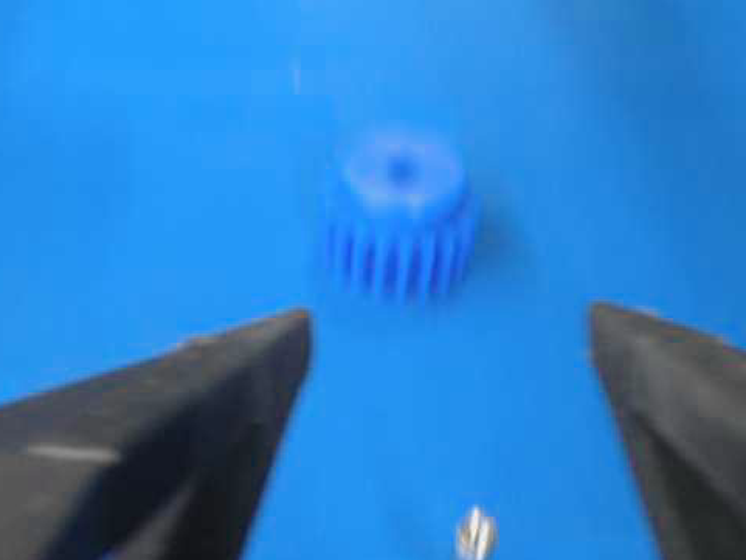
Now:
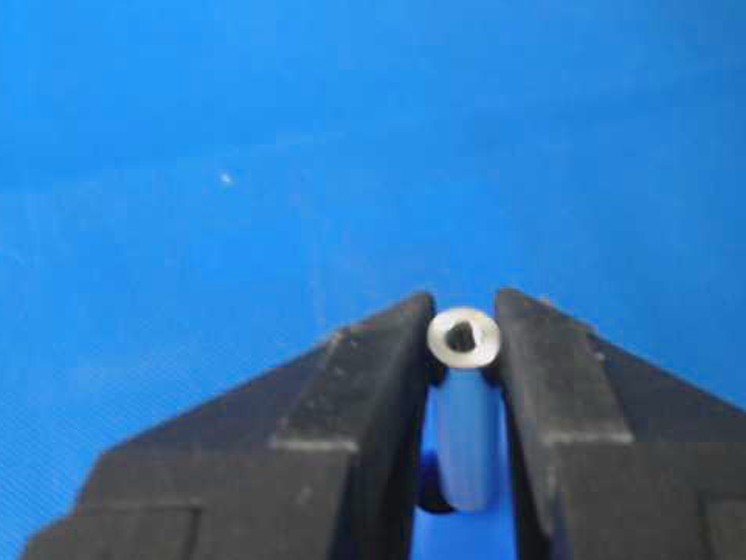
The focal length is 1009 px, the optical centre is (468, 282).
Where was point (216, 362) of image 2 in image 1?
[310, 158]
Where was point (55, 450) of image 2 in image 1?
[217, 183]
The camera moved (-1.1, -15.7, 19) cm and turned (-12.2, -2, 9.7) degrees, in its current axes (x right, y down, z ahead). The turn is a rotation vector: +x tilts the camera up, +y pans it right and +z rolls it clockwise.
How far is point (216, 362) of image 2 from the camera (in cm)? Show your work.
In image 1: (310, 158)
Lens distortion: small
With the camera's turn undone = (310, 158) rotated by (12.2, 2, -9.7) degrees = (301, -40)
Parallax in y = -40 - 362 = -402 px
Pixels from centre = -40 - 282 = -322 px
Depth = (focal length * move down - pixels from centre * move ahead) / parallax = (1009 * (-15.7) - (-322) * 19) / (-402) = (-15841.3 - (-6118)) / (-402) = -9723.3 / (-402) = 24.2 cm
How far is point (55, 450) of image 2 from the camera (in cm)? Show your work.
In image 1: (217, 183)
Lens distortion: small
With the camera's turn undone = (217, 183) rotated by (12.2, 2, -9.7) degrees = (213, 4)
Parallax in y = 4 - 450 = -446 px
Pixels from centre = 4 - 282 = -278 px
Depth = (focal length * move down - pixels from centre * move ahead) / parallax = (1009 * (-15.7) - (-278) * 19) / (-446) = (-15841.3 - (-5282)) / (-446) = -10559.3 / (-446) = 23.7 cm
